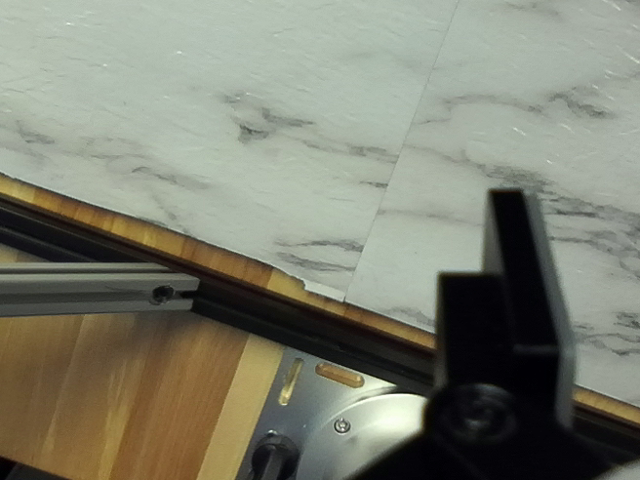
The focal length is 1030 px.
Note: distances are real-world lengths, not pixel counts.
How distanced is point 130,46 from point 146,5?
23mm

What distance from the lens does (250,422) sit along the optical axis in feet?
1.993

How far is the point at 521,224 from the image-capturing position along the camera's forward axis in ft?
0.431

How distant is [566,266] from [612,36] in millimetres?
126

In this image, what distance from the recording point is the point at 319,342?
0.567m

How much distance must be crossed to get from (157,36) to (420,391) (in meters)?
0.239

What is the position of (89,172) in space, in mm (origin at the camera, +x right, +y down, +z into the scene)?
(-123, -37, 562)

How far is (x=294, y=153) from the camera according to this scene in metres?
0.547

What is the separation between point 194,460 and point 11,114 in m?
0.225

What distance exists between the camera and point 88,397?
61.3 centimetres

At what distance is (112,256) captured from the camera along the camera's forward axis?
1.851 feet

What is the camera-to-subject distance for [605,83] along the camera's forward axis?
518 millimetres

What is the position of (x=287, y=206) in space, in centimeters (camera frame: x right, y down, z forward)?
(-1.7, -1.8, 55.7)

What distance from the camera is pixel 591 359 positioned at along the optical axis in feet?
1.860

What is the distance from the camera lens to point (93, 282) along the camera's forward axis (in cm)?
51.9

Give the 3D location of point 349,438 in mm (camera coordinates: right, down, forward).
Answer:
(17, 109, 571)

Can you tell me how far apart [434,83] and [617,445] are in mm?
229

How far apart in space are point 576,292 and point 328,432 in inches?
6.37
